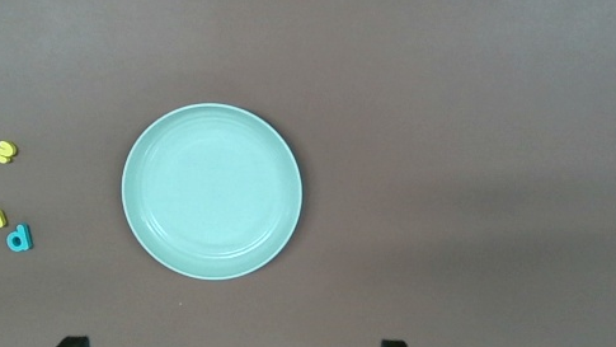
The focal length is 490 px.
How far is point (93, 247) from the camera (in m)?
0.583
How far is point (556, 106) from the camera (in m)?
0.536
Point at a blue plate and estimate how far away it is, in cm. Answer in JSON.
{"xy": [211, 176], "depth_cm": 55.6}
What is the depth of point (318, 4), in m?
0.525
